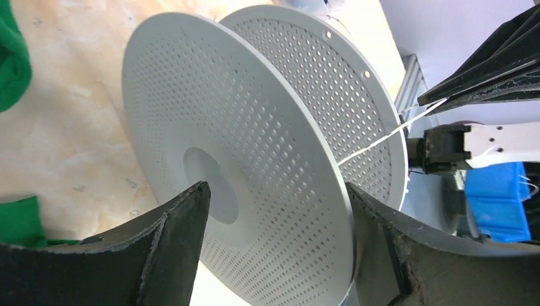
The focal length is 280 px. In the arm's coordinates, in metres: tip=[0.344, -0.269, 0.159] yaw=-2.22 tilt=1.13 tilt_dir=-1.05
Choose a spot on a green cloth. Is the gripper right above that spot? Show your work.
Green cloth: pixel (16, 71)
Going straight down, the gripper lands at: (175, 185)
Error right in the image ≈ -0.116 m
Error up in the image ≈ 0.068 m
Image right, in the arm's axes = (cos(yaw), sin(yaw)) = (cos(-2.22), sin(-2.22)) = (-0.605, -0.797)
Image up, in the arm's axes = (-sin(yaw), cos(yaw)) = (0.797, -0.605)
Move = error right · image right + error up · image up = -0.116 · (-0.605, -0.797) + 0.068 · (0.797, -0.605) = (0.124, 0.051) m
Goal = tip + move = (0.344, -0.269) + (0.124, 0.051) = (0.468, -0.218) m
Distance to move = √(0.124² + 0.051²) = 0.134 m
Lined up (within 0.02 m)? 0.134 ≥ 0.02, so no
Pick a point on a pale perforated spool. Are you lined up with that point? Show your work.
Pale perforated spool: pixel (218, 113)
Going straight down, the gripper lands at: (175, 185)
Error right in the image ≈ -0.035 m, ignoring height (the point only appears right of the landing spot because of the viewpoint)
Error up in the image ≈ 0.036 m
Image right, in the arm's axes = (cos(yaw), sin(yaw)) = (cos(-2.22), sin(-2.22)) = (-0.605, -0.797)
Image up, in the arm's axes = (-sin(yaw), cos(yaw)) = (0.797, -0.605)
Move = error right · image right + error up · image up = -0.035 · (-0.605, -0.797) + 0.036 · (0.797, -0.605) = (0.050, 0.006) m
Goal = tip + move = (0.344, -0.269) + (0.050, 0.006) = (0.394, -0.263) m
Distance to move = √(0.050² + 0.006²) = 0.050 m
Lined up (within 0.02 m)? 0.050 ≥ 0.02, so no
